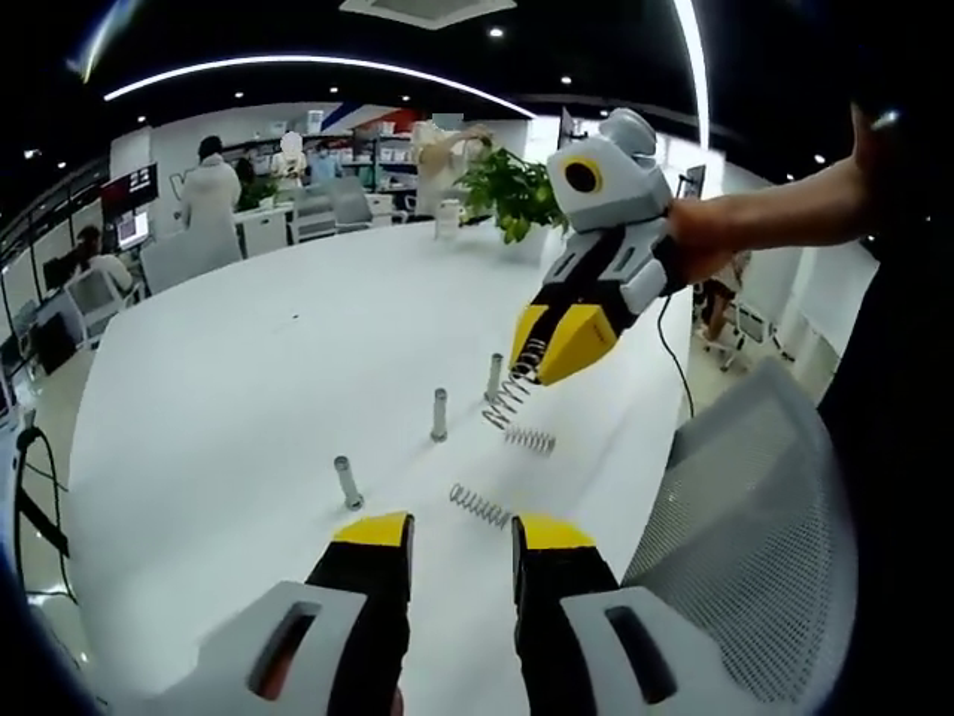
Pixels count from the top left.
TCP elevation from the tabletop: 12.3 centimeters.
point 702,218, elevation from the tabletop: 25.0 centimeters.
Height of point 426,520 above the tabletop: 0.0 centimeters.
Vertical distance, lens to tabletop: 23.7 centimeters.
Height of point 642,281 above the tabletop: 20.0 centimeters.
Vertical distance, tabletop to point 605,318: 17.9 centimeters.
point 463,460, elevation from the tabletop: 0.0 centimeters.
